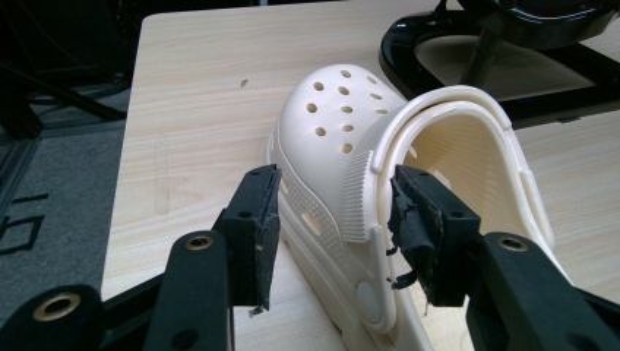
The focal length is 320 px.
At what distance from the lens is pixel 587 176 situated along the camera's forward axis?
0.26m

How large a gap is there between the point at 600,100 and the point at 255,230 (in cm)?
40.0

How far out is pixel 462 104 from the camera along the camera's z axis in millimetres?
137

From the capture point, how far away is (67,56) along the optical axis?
123.1 centimetres

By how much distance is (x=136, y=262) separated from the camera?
0.630 ft

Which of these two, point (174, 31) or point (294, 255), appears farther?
point (174, 31)

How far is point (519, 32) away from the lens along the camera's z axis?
0.21 m

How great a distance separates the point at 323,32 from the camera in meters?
0.43

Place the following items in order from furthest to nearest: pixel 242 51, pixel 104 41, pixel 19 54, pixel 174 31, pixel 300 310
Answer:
1. pixel 104 41
2. pixel 19 54
3. pixel 174 31
4. pixel 242 51
5. pixel 300 310

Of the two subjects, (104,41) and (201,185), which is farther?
(104,41)

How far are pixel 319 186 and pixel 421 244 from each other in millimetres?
86

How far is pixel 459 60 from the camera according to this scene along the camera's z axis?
15.23 inches

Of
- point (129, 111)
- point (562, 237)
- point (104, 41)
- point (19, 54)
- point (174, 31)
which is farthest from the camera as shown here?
point (104, 41)

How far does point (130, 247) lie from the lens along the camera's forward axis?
19.8 centimetres

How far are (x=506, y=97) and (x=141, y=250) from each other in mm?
368

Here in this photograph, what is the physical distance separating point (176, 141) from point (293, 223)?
0.15 metres

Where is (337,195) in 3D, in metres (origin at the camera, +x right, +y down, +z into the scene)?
(0.012, 0.009, 0.148)

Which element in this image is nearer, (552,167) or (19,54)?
(552,167)

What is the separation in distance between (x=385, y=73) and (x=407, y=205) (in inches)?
11.53

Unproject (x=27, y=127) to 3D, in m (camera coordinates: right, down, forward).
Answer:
(-1.001, -0.169, 1.114)

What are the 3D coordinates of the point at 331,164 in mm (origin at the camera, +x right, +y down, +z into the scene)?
(11, -6, 166)

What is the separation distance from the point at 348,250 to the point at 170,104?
0.821 ft

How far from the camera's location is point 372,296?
11.0cm
